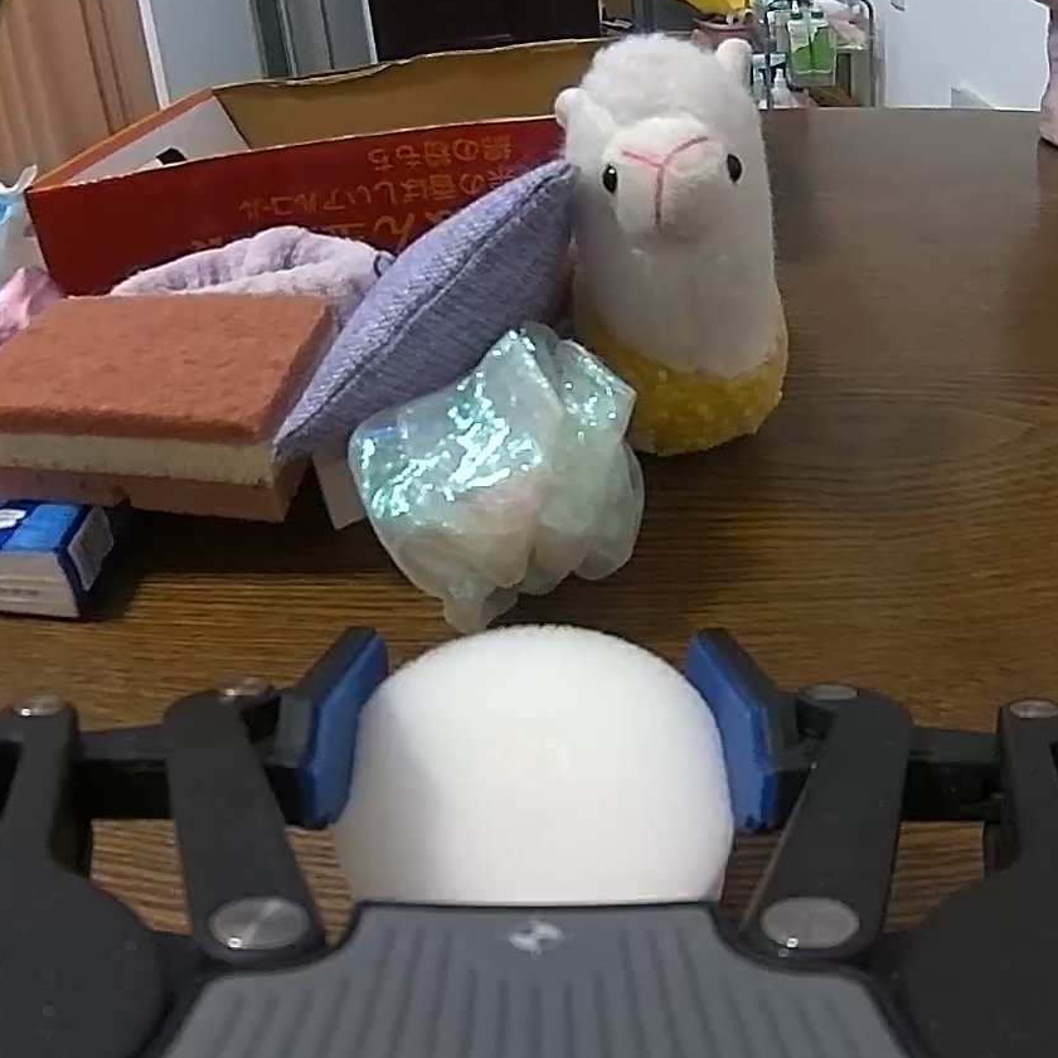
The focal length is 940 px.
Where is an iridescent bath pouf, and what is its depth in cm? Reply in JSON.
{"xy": [513, 490], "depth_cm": 18.8}
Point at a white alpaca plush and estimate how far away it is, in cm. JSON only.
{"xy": [683, 238], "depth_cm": 20.1}
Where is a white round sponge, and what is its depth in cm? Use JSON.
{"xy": [532, 767], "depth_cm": 10.3}
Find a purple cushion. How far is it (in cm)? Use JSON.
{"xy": [450, 301], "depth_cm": 20.7}
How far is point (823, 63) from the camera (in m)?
1.851
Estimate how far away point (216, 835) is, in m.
0.068
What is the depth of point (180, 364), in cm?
23.5
